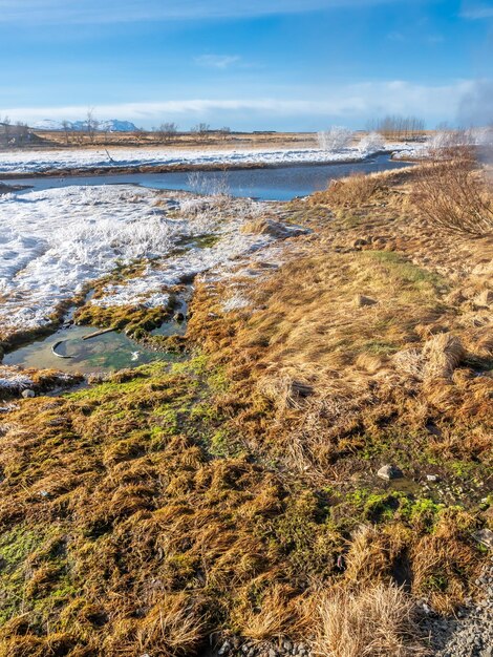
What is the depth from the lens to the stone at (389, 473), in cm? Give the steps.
Edge pixels: (376, 473), (402, 473)
Physical size across the view ~ 32.7 cm
Size in pixels = 402 - 376 = 26 px
Focal length ~ 400 px
Distance = focal length * physical size / size in pixels = 400 * 32.7 / 26 = 503.1 cm
